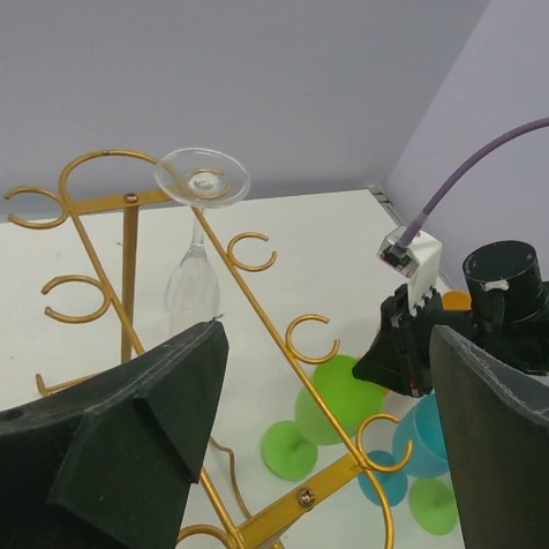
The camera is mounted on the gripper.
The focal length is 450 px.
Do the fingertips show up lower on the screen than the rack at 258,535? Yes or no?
No
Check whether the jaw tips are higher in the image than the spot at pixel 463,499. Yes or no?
Yes
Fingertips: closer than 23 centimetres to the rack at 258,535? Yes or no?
Yes
